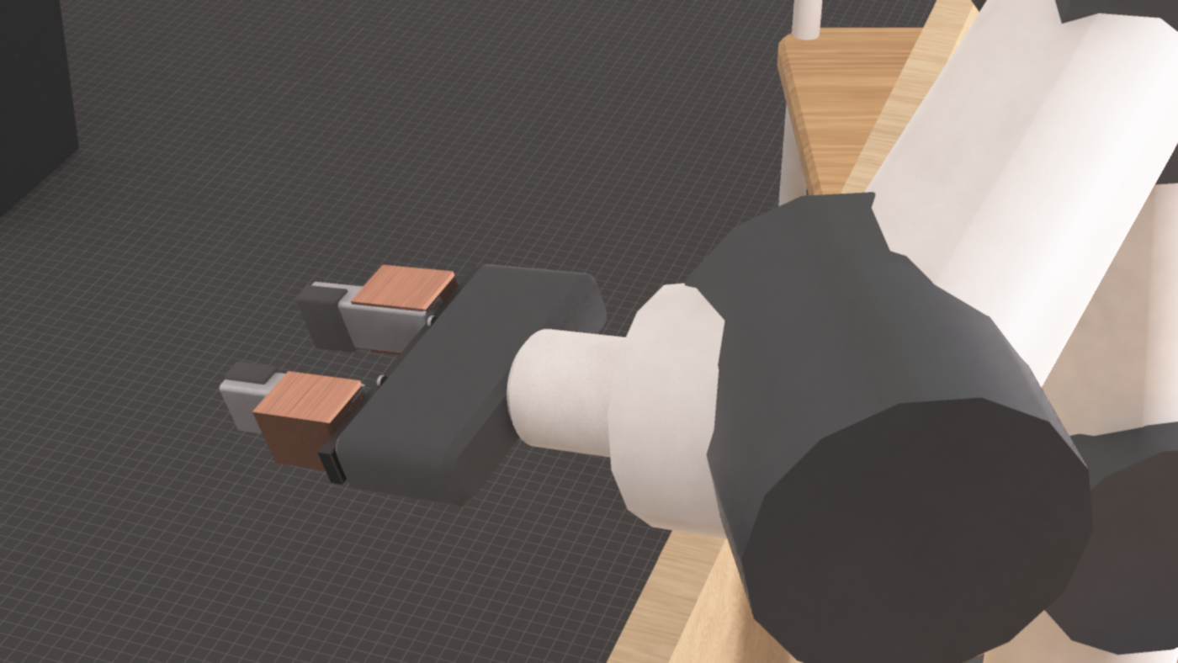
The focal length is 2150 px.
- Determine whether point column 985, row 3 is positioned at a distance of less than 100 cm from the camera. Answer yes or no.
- Yes.
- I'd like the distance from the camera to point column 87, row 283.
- About 263 cm.
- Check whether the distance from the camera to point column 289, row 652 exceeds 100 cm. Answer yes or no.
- Yes.
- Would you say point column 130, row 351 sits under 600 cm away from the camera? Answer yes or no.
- Yes.
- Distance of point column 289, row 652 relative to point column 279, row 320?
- About 59 cm.
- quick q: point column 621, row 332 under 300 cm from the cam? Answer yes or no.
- Yes.
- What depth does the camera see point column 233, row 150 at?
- About 292 cm.
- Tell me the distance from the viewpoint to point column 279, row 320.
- About 257 cm.
